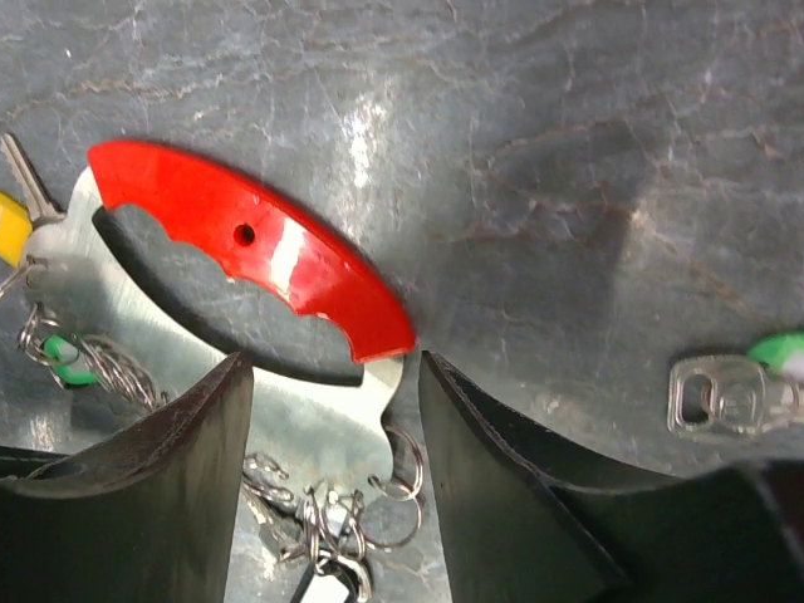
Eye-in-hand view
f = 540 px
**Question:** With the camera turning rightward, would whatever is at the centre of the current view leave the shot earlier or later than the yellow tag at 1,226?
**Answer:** later

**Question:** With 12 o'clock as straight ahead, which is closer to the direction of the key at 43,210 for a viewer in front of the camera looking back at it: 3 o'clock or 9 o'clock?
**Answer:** 3 o'clock

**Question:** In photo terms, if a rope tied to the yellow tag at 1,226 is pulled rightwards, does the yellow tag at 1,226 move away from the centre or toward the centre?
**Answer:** toward the centre

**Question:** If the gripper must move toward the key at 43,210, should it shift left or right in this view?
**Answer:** left

